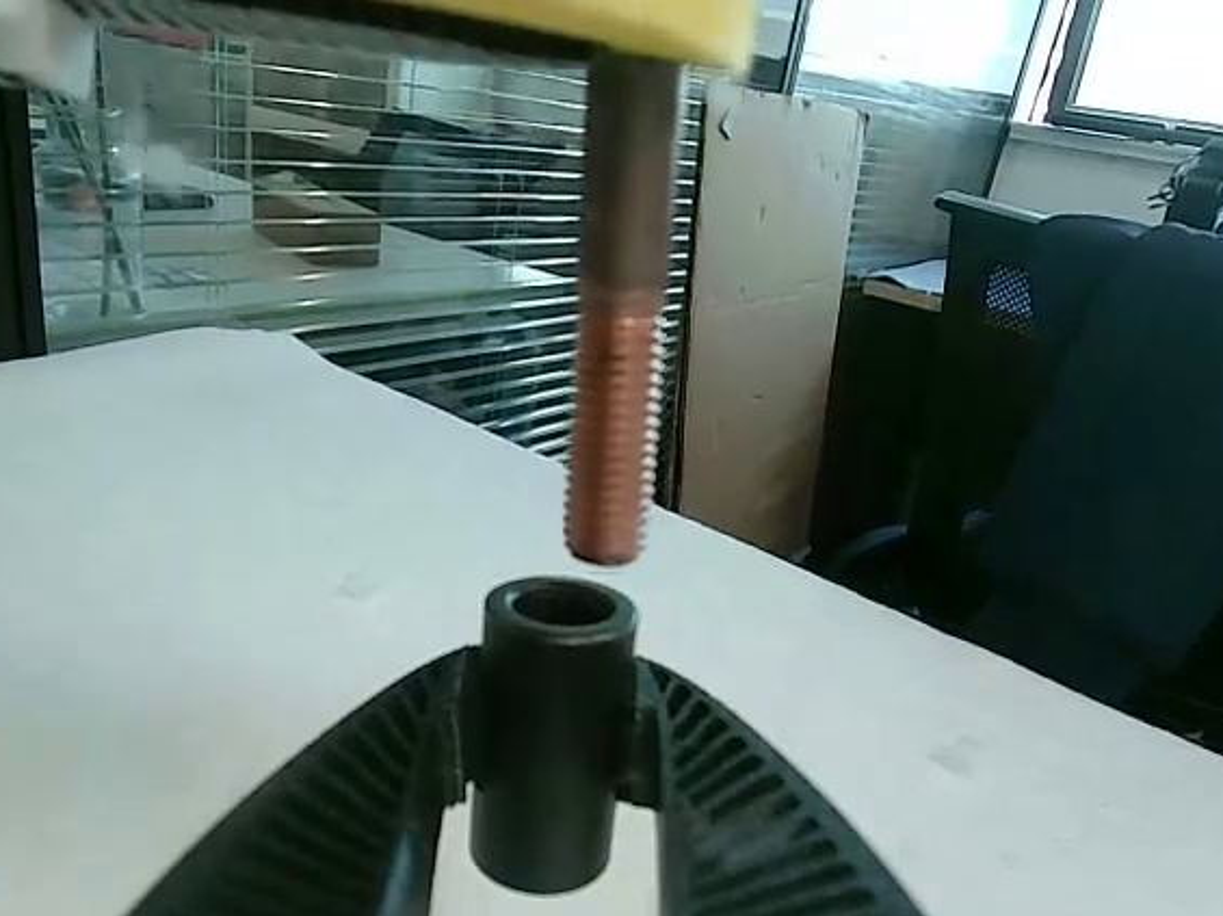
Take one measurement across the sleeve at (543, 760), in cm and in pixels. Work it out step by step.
Real span ~ 4.3 cm
Opposite edges: (532, 894), (560, 577)
Span in pixels = sqrt((560 - 532)**2 + (894 - 577)**2) = 318 px
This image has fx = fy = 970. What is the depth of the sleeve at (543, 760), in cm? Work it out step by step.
Depth = focal length * real span / span in pixels = 970 * 4.3 / 318 = 13.1 cm
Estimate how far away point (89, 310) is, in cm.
69.5
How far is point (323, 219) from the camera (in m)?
0.829
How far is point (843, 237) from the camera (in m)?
1.376
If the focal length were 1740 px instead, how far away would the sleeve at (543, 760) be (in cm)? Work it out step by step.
Depth = focal length * real span / span in pixels = 1740 * 4.3 / 318 = 23.5 cm
